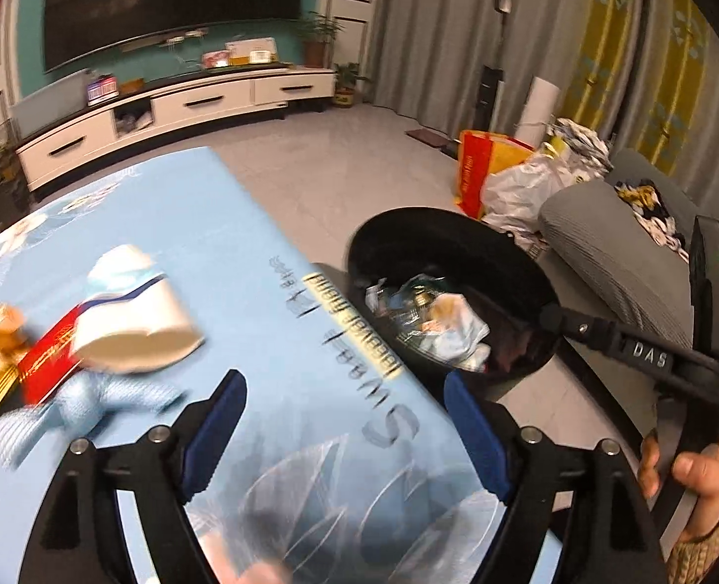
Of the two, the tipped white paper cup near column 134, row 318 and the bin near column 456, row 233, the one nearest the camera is the tipped white paper cup.
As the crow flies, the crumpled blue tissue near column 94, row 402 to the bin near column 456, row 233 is 16 in.
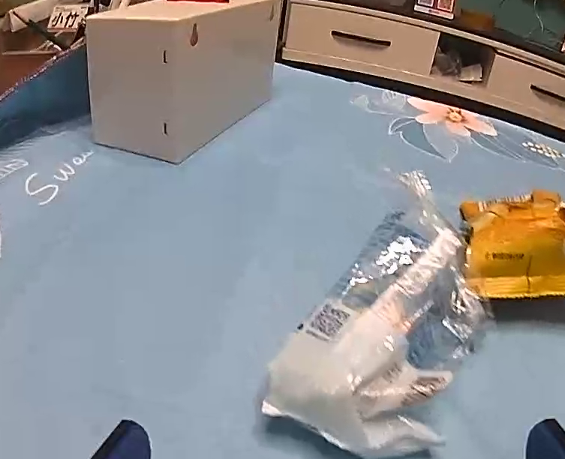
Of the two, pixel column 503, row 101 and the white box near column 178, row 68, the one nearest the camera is the white box near column 178, row 68.
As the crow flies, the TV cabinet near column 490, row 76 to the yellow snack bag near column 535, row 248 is 68 in.
